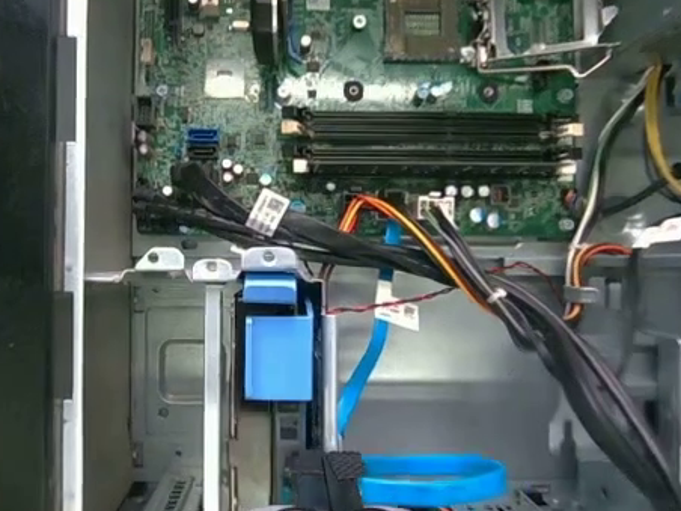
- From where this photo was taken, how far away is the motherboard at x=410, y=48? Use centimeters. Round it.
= 34
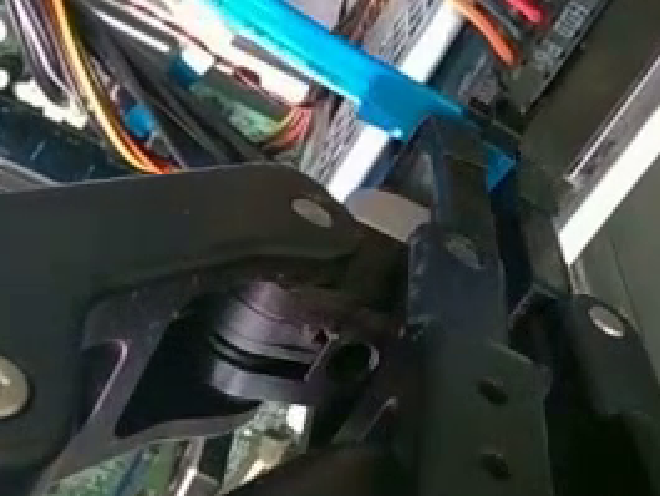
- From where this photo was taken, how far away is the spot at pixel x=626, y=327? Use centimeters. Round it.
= 12
